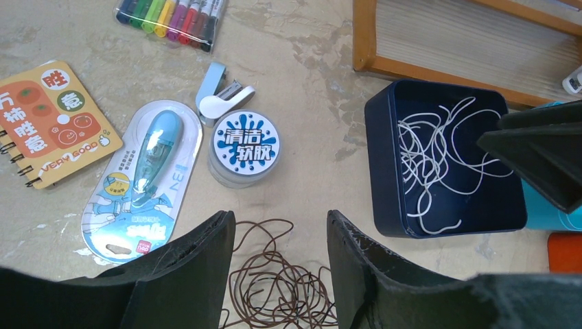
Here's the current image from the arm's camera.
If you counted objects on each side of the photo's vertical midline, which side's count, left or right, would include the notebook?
left

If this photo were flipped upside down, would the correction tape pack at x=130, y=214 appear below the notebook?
no

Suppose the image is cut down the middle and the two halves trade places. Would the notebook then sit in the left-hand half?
no

